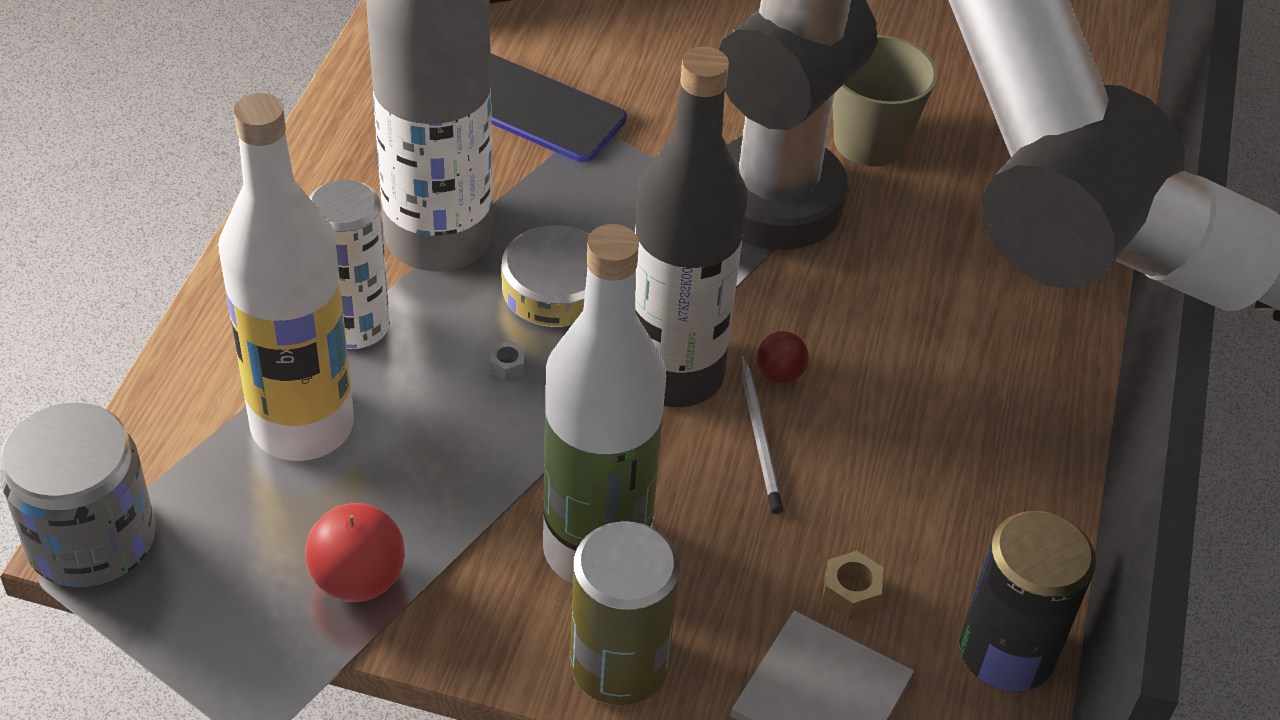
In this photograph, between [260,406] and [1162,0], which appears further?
[1162,0]

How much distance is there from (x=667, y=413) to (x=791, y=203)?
221mm

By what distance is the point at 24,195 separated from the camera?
7.798 ft

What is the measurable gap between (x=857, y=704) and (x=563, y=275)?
0.41 metres

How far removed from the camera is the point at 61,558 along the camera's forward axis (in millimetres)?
1207

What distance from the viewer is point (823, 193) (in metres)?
1.48

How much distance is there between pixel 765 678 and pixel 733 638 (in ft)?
0.14

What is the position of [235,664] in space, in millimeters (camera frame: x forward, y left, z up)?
(1205, 268, -201)

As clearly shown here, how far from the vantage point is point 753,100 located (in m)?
1.39

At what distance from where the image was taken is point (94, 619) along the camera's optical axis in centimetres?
122.2

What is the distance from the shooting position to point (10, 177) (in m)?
2.40

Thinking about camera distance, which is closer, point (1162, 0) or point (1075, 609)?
point (1075, 609)

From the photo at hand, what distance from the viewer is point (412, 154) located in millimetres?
1361

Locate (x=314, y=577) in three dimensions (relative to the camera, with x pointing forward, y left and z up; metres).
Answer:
(1.216, 0.217, -0.145)

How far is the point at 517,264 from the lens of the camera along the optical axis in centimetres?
141.3

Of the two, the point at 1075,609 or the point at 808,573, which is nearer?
the point at 1075,609

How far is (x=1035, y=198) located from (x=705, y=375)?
35.8 centimetres
